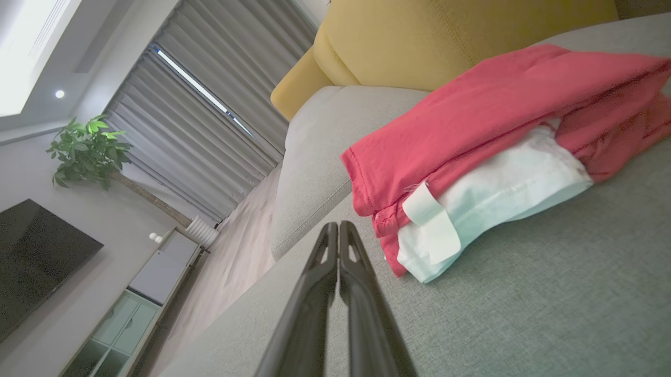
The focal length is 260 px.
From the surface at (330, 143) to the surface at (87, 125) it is 3.3 metres.
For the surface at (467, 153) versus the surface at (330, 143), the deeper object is the surface at (330, 143).
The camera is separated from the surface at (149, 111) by 3.2 metres.
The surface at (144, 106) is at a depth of 3.2 metres.
